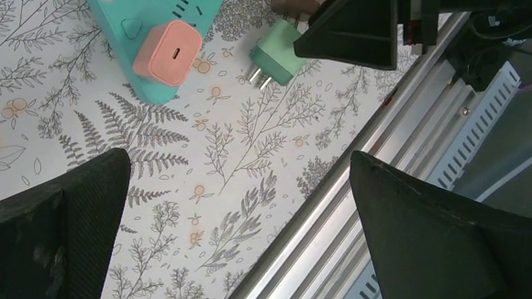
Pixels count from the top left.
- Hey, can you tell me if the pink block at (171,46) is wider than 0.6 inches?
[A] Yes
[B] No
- [A]
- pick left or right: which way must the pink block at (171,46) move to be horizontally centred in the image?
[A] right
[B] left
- [A]
